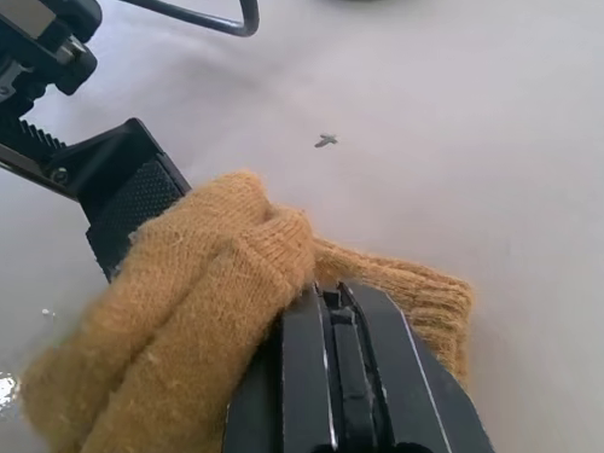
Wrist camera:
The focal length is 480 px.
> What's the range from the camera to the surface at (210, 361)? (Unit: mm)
71 millimeters or so.
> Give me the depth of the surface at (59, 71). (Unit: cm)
I'd estimate 12.3 centimeters.
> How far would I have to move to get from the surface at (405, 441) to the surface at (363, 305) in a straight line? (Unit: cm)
It's about 2.5 centimeters.
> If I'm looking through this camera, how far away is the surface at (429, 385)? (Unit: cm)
Approximately 6.2 centimeters.
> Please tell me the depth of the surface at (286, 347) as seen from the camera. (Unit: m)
Its depth is about 0.065 meters.
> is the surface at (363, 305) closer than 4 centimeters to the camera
No.
